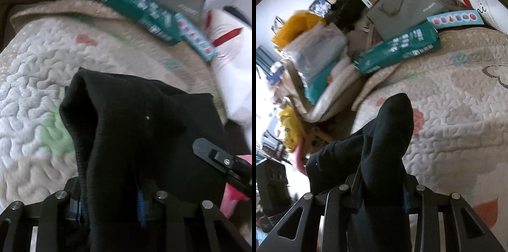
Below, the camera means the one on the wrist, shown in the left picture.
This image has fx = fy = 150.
Prompt: Which one is deeper in the image, the point at 97,229 or the black pants located at 137,131?
Response: Of the black pants located at 137,131 and the point at 97,229, the one sitting further away is the black pants located at 137,131.

Prompt: Next, the distance between the point at 60,42 and the black pants located at 137,131. In cm, please.
Response: Between the point at 60,42 and the black pants located at 137,131, the distance is 21.7 centimetres.

Prompt: What's the additional depth of the point at 229,77 compared with the point at 30,179, in cm?
Response: Taking the point at 30,179 as the reference, the point at 229,77 is farther away by 34.4 centimetres.

Prompt: What's the depth of the point at 157,8 in this frame, in cm?
Response: The depth of the point at 157,8 is 34.5 centimetres.

Prompt: What's the camera depth reading for the point at 60,42, in cm?
Response: The distance from the camera to the point at 60,42 is 21.2 centimetres.

